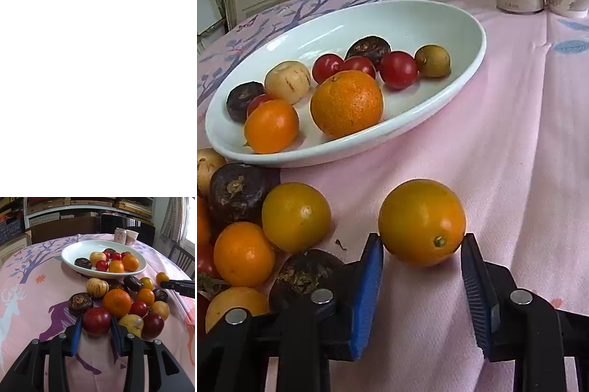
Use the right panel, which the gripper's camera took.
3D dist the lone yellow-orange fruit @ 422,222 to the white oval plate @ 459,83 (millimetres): 96
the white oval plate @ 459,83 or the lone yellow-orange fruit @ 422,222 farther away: white oval plate
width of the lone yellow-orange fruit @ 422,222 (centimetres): 3.5
